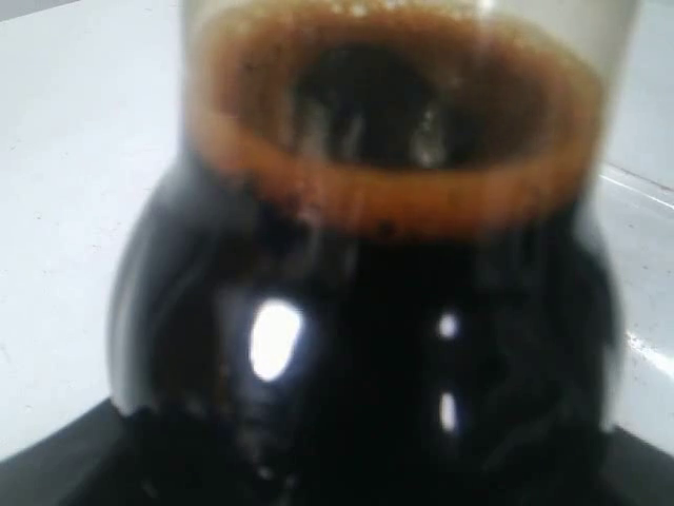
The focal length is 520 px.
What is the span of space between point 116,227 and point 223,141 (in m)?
0.102

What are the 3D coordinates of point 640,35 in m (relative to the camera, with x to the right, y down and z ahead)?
(0.308, -0.196, 0.528)

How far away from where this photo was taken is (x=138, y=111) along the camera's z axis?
0.415 meters

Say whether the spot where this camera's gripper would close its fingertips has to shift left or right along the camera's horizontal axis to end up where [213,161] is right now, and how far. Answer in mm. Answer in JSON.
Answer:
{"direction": "left", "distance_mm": 86}

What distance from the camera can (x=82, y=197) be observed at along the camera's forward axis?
333 millimetres

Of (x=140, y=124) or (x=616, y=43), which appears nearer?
(x=140, y=124)

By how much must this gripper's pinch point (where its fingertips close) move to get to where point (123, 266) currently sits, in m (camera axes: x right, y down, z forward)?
(-0.119, -0.012, 0.170)

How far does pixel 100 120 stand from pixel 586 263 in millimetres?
354

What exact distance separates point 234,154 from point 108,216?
9.3cm

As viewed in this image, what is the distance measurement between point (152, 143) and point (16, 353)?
184 millimetres

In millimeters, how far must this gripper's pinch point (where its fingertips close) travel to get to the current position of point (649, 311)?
217

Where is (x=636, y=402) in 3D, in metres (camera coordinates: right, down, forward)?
(0.130, 0.075, 0.227)

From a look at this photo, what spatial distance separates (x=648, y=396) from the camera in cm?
22.9

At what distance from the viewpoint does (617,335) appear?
10.11 inches

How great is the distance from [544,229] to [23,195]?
0.327 m

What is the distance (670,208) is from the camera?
13.21 inches

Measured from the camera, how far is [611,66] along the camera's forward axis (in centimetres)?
46.5

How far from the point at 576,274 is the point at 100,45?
0.456 meters

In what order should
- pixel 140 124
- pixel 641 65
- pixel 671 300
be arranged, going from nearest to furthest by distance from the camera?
1. pixel 671 300
2. pixel 140 124
3. pixel 641 65

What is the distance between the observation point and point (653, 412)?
0.731 ft

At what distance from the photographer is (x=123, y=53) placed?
19.20 inches

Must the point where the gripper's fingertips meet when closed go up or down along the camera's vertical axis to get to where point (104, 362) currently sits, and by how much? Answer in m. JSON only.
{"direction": "down", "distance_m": 0.030}

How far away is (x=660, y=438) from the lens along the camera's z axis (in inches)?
8.44

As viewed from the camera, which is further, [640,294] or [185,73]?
[185,73]

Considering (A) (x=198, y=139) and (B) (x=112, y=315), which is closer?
(B) (x=112, y=315)

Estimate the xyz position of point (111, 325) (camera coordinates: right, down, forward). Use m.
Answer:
(-0.112, 0.048, 0.260)

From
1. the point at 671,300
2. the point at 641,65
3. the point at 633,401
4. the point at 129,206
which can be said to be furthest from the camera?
the point at 641,65
